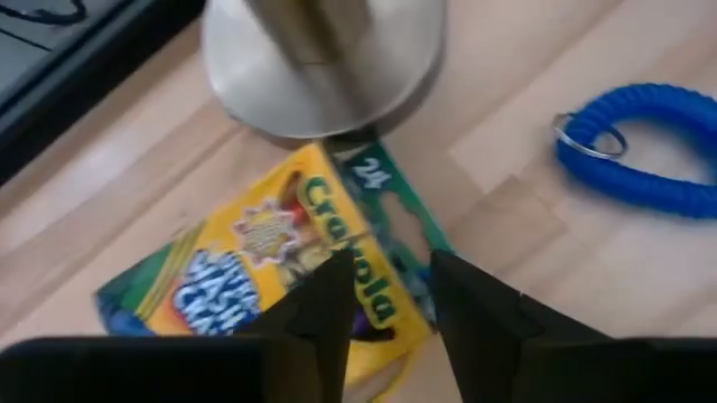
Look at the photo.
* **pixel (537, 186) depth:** 13 cm.
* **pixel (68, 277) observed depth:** 17 cm.
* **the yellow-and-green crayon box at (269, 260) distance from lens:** 12 cm.
